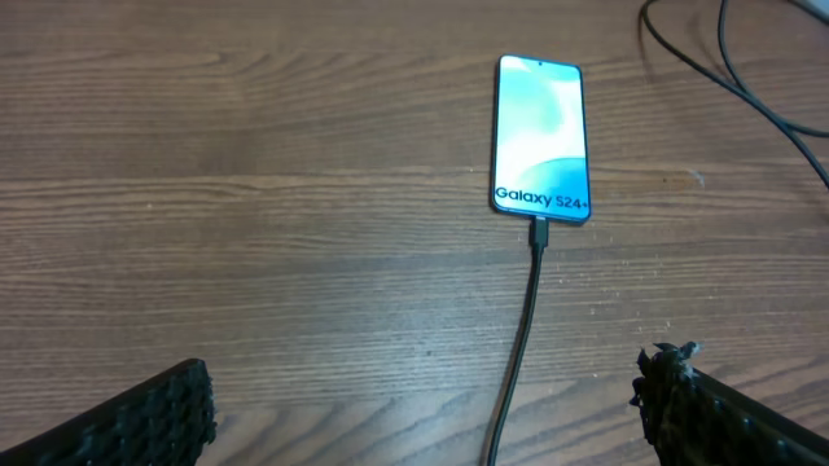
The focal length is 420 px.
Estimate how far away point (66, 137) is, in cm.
30.5
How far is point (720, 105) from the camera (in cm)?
38.5
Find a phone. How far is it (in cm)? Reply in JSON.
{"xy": [539, 157], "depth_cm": 33.0}
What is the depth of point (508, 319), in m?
0.281
